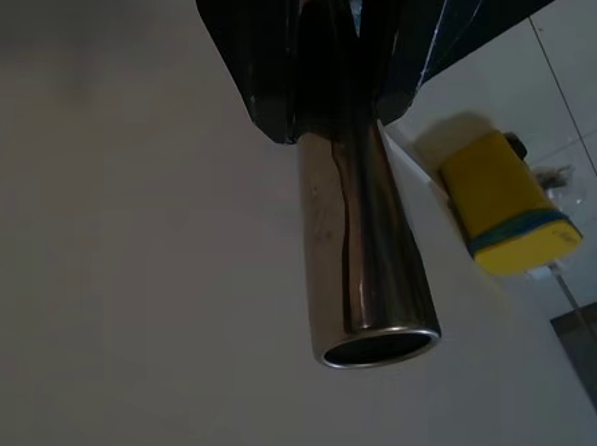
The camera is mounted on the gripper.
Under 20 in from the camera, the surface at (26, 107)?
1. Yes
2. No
1
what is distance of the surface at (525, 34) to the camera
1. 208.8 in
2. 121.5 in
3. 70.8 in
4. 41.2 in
4
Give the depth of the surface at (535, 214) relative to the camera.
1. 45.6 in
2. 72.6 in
1
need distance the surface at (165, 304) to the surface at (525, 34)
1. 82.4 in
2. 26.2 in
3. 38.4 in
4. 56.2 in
3
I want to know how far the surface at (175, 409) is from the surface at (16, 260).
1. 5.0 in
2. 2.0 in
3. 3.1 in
1
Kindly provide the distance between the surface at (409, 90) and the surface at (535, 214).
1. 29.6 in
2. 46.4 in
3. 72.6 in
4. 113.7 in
2
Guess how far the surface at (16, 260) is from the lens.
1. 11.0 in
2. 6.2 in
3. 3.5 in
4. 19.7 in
1
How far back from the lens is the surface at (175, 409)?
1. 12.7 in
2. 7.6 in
1
